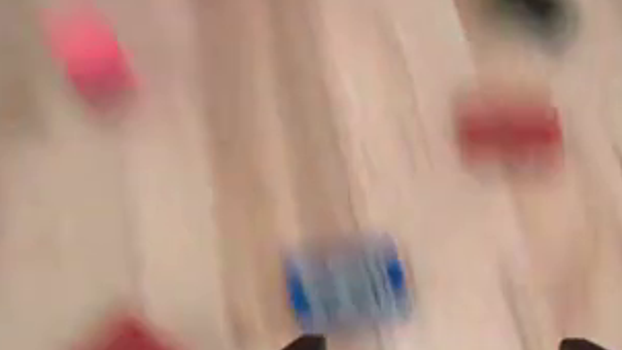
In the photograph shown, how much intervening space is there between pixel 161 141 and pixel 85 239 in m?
0.07

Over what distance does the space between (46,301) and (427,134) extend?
0.24 metres

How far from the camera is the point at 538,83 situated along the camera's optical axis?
434 millimetres

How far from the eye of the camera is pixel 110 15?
44.4 centimetres

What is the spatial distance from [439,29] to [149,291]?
25.1 cm

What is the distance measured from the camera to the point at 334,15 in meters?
0.45

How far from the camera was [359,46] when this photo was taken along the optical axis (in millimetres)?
442

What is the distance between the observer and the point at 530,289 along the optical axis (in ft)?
1.21

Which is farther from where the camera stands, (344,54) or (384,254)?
(344,54)

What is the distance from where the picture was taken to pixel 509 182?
0.40 meters

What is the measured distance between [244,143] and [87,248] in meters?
0.11

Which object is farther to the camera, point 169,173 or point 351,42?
point 351,42

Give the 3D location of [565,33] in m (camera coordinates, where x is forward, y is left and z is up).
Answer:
(0.454, -0.175, 0.097)

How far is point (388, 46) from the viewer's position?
44.3 centimetres

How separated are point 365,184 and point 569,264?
0.13m

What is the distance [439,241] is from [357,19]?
16.3 centimetres

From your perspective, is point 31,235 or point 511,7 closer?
point 31,235

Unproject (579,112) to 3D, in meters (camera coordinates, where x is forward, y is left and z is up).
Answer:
(0.426, -0.176, 0.041)

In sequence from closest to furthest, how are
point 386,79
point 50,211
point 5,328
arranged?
point 5,328 < point 50,211 < point 386,79

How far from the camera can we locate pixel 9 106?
0.41 meters

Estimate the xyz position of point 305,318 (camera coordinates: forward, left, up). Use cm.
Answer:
(35.8, 0.2, -7.8)

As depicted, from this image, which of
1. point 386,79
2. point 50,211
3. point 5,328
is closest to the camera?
point 5,328

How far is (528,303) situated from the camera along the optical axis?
0.37 meters
